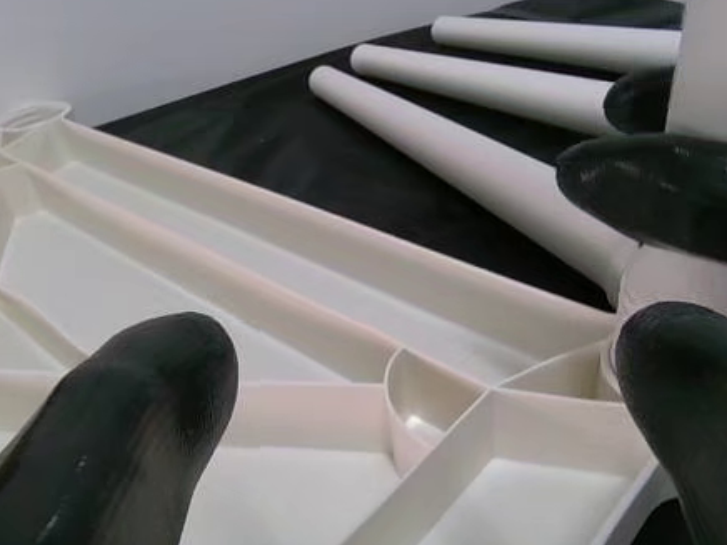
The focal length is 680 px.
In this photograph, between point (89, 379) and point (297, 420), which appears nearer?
point (89, 379)

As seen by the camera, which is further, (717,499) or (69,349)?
(69,349)

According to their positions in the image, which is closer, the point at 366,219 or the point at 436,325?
the point at 436,325

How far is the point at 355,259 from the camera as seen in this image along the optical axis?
0.288 metres

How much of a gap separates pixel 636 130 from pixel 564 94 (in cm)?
21.0

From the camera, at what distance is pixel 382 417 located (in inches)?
8.22

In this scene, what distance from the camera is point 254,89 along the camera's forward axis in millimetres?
538

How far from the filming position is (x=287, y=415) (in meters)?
0.220

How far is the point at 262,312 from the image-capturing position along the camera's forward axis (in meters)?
0.270

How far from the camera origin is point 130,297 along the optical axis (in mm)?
309

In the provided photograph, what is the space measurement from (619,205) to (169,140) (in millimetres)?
382

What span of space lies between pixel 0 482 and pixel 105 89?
0.490 metres

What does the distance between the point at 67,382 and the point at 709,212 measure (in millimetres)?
120

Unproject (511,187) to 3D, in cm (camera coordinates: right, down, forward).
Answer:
(6.6, -3.8, 30.4)

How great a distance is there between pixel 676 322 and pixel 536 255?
20.9cm

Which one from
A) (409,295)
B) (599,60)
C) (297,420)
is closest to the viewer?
(297,420)

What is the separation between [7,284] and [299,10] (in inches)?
13.32

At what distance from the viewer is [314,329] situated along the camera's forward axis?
25.1 cm

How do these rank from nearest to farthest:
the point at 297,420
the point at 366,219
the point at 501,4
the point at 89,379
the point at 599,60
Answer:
the point at 89,379, the point at 297,420, the point at 366,219, the point at 599,60, the point at 501,4

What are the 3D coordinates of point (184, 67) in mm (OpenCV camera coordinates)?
(-138, -157, 526)

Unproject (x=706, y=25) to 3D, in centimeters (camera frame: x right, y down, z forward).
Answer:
(7.5, -5.4, 14.9)

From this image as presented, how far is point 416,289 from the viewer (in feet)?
0.884

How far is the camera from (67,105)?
1.588 feet
